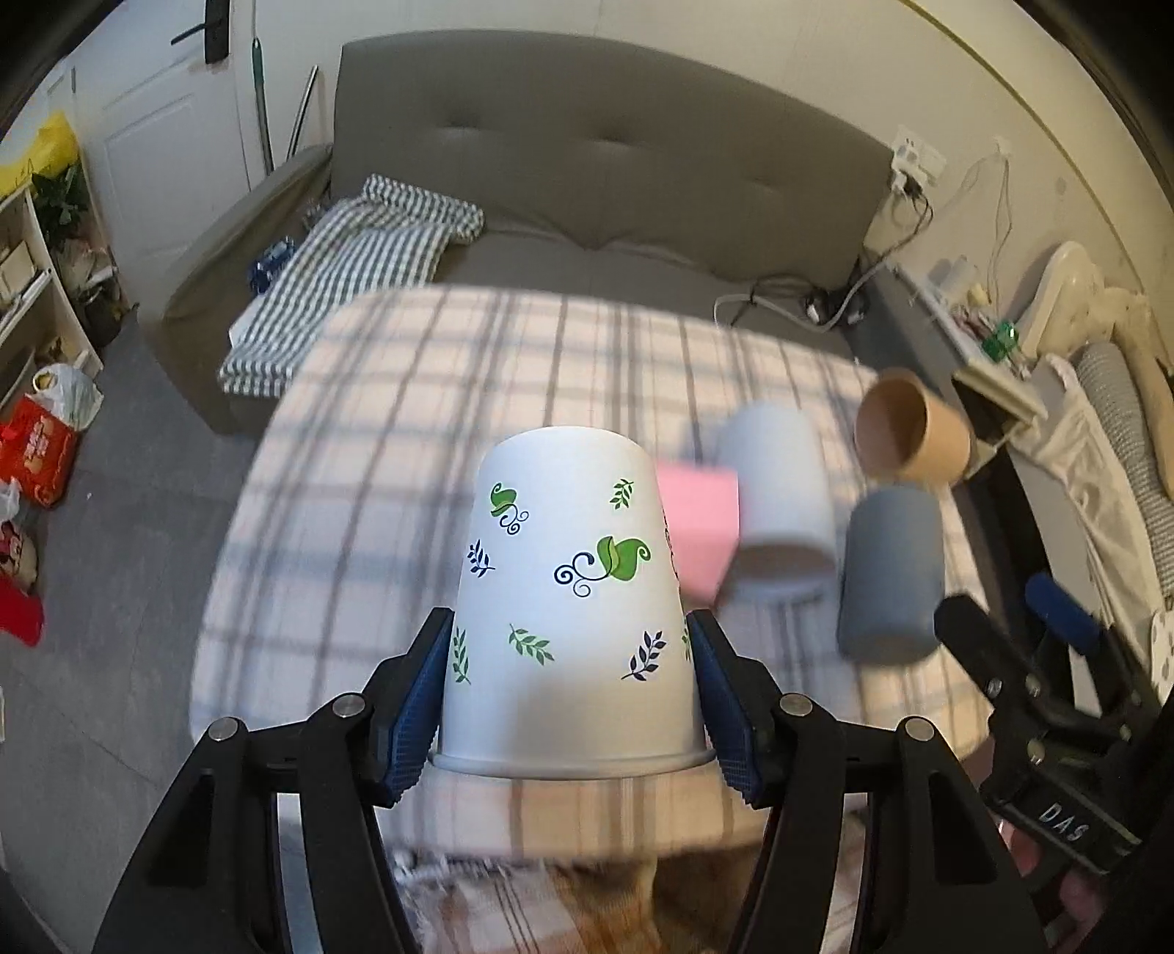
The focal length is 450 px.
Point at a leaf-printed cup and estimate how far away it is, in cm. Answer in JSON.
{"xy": [569, 664], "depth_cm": 7.9}
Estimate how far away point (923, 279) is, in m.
0.81
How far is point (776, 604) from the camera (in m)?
0.25
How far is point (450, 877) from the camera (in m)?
0.16
